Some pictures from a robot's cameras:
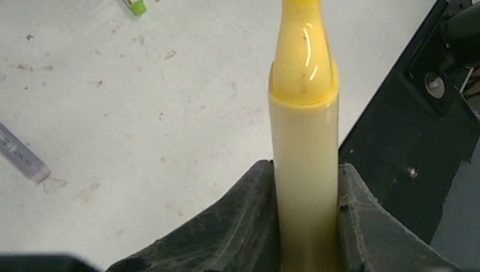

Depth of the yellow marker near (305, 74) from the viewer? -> 3.6 inches.
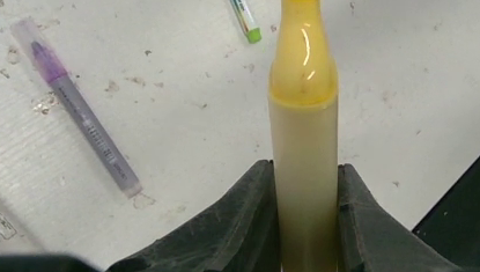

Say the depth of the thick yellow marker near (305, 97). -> 3.6 inches.
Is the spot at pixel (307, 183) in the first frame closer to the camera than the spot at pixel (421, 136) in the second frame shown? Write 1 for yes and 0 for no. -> 1
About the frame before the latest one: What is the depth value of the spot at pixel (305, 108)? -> 3.7 inches.
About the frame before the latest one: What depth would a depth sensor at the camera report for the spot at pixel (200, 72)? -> 15.5 inches.
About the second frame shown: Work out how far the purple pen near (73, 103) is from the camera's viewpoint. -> 12.3 inches.
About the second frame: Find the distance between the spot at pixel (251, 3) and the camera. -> 14.6 inches.
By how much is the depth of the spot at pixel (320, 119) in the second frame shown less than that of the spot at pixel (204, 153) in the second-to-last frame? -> 11.3 inches.
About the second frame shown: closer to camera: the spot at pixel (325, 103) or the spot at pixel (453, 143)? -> The spot at pixel (325, 103).
